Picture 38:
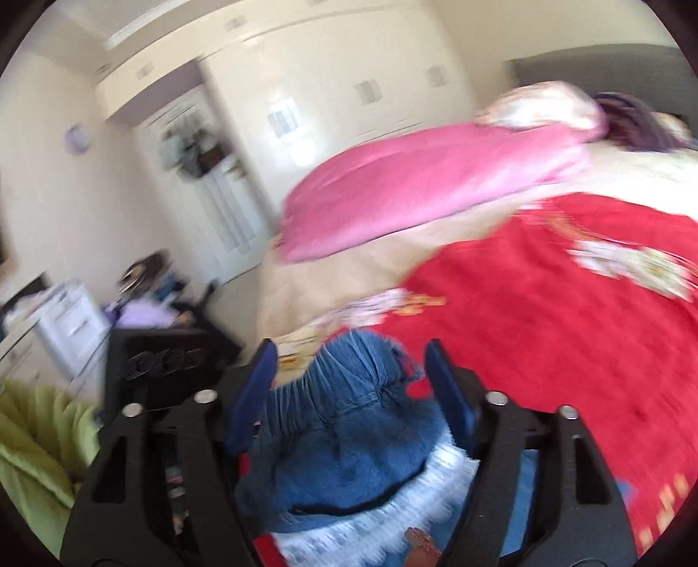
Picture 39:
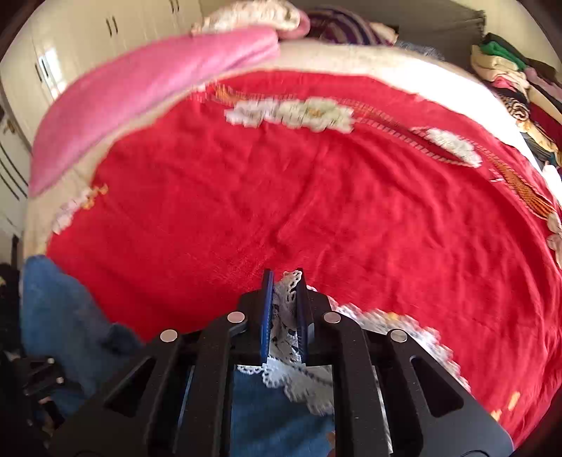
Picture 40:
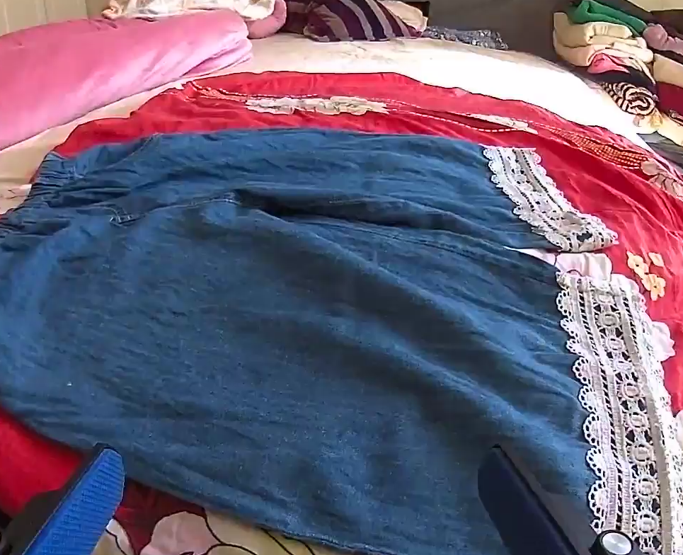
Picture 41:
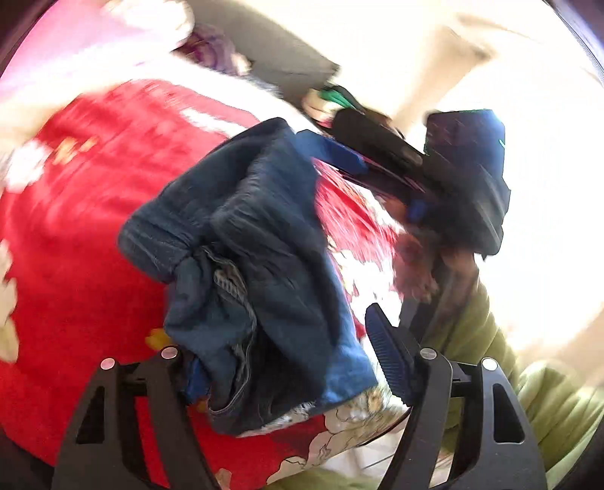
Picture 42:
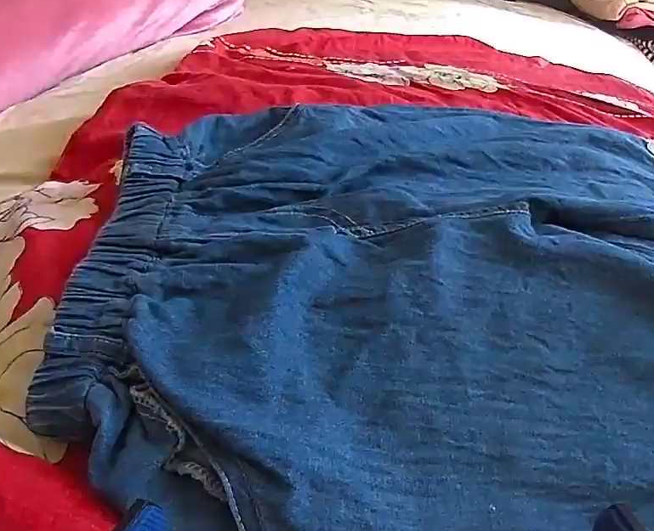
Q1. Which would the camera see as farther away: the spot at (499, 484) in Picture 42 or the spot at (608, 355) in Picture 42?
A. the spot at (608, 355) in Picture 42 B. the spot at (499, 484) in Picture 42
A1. A. the spot at (608, 355) in Picture 42

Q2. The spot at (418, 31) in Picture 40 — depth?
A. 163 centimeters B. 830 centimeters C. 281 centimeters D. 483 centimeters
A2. A. 163 centimeters

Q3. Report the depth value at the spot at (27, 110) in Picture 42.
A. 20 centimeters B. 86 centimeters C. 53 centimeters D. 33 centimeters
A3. C. 53 centimeters

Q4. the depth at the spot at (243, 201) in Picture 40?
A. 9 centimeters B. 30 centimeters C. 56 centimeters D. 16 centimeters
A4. B. 30 centimeters

